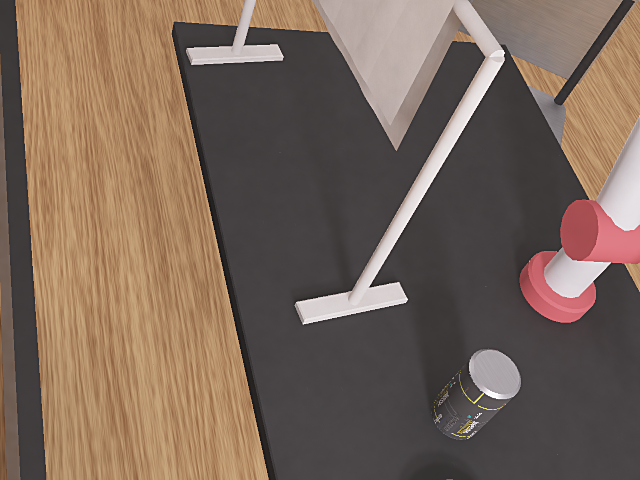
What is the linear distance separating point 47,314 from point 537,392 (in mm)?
1299

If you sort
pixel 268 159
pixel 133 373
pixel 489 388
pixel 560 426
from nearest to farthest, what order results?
pixel 489 388, pixel 560 426, pixel 268 159, pixel 133 373

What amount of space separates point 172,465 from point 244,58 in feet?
3.218

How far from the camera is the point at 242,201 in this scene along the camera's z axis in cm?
116.2

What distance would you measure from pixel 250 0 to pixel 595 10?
1.209 m

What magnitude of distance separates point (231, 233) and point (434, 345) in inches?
12.43

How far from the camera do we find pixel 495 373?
0.953 meters

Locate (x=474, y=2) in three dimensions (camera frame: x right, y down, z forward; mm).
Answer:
(414, -637, 2191)

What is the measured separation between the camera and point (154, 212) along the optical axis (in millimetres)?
2266

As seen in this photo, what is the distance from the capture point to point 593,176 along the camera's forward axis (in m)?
2.926

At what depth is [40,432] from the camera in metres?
0.685

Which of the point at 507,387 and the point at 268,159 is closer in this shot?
the point at 507,387

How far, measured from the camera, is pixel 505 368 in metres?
0.961

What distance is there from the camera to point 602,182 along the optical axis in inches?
114.96

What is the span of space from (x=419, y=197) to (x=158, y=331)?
4.159 feet

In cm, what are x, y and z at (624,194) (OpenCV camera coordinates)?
(39.1, -5.8, 105.0)

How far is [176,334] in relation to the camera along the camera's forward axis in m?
2.055

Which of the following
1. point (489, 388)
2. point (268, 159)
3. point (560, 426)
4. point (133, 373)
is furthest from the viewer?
point (133, 373)

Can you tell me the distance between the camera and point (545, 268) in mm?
1201

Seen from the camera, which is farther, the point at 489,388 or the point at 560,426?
the point at 560,426

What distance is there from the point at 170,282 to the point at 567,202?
1133 mm

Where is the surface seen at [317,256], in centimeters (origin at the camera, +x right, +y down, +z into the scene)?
(-0.3, 2.3, 114.1)

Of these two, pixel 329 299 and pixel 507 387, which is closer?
pixel 507 387
